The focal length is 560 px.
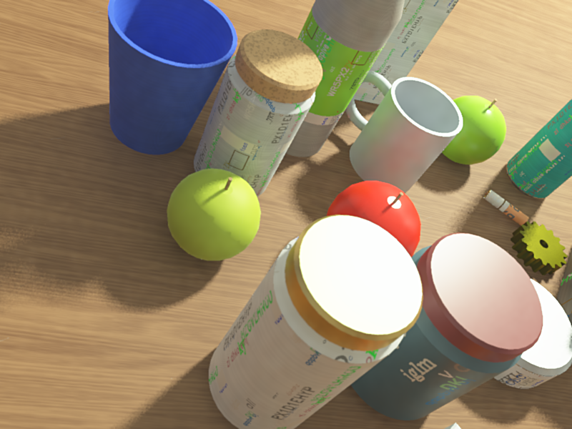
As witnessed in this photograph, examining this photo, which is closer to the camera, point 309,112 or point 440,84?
point 309,112

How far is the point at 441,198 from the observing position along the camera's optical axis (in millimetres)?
515

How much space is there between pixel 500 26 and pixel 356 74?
0.477 meters

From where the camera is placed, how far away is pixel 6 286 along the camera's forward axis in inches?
12.74

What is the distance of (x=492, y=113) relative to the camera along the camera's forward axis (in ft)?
1.695

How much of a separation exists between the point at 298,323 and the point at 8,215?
0.710 ft

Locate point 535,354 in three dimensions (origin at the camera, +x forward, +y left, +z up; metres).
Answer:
(0.396, -0.177, -0.100)

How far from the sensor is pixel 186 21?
0.403 m

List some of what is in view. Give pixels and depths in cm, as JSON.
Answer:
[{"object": "battery", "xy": [505, 207], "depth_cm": 52.9}, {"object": "mug", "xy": [399, 136], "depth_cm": 44.7}, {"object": "jar", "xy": [259, 106], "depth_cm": 34.5}, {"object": "cup", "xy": [158, 85], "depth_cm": 35.5}]

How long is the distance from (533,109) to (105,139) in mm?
515

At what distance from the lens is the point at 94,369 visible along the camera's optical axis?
1.032 ft

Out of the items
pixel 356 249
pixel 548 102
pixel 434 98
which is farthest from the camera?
pixel 548 102

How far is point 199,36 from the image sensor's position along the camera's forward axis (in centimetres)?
40.7

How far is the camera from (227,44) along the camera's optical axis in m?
0.386

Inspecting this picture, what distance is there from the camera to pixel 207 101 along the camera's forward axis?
1.563 feet

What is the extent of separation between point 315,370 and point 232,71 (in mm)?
197

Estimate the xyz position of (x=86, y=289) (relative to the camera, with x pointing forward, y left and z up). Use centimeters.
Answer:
(34.0, 12.2, -4.6)

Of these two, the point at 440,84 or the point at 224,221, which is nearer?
the point at 224,221
